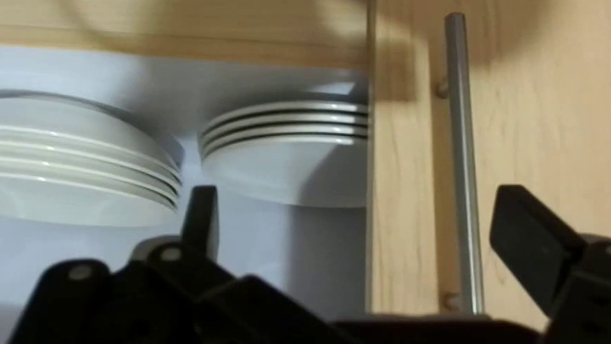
Q1. Point (331, 161) and point (7, 18): which is further from the camera?
A1. Point (331, 161), I'd say.

Q2. What distance is point (190, 73) from the camera at?
A2. I'd estimate 0.348 m.

Q3. does the camera sit more than 0.04 m from point (51, 315)
A3. yes

Q4. point (21, 126) vs point (476, 264), which is further away
A4. Point (21, 126).

